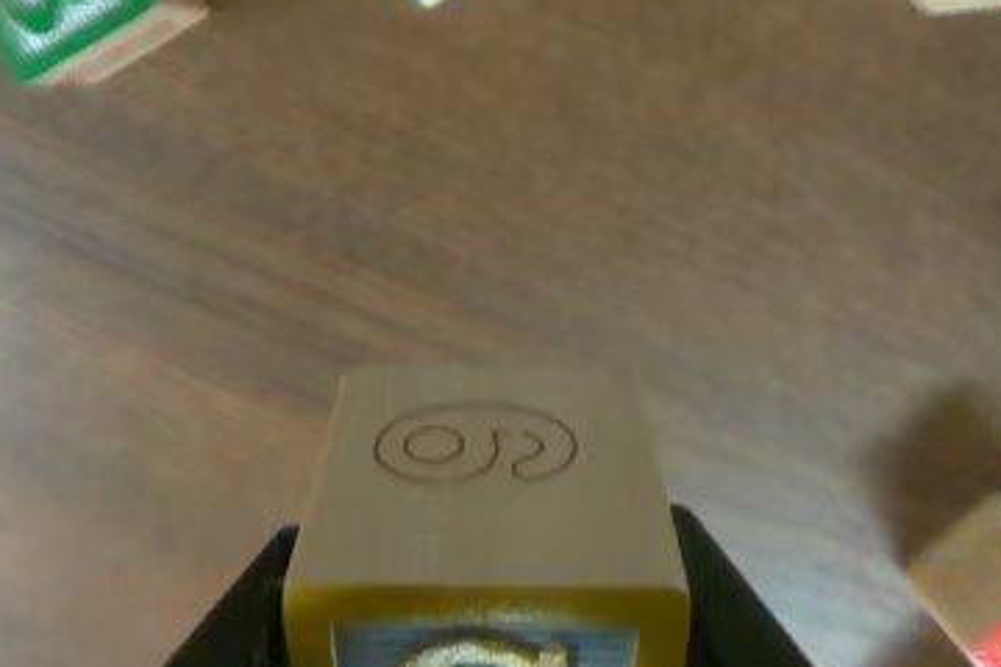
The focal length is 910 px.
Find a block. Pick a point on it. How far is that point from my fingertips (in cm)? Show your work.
Where the fingertips would meet: pixel (453, 574), depth ≈ 9.5 cm
Block: pixel (482, 590), depth ≈ 6.9 cm
Ahead = object depth - fingertip depth = 6.9 - 9.5 = -2.6 cm
Right of the fingertips ≈ 0.2 cm
Down from the fingertips ≈ -0.8 cm
Straight-line distance = sqrt(ahead^2 + right^2 + down^2) = sqrt((-2.6)^2 + 0.2^2 + (-0.8)^2) = 2.7 cm
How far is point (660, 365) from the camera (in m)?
0.20
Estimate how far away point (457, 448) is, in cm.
8.5
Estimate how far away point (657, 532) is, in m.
0.08
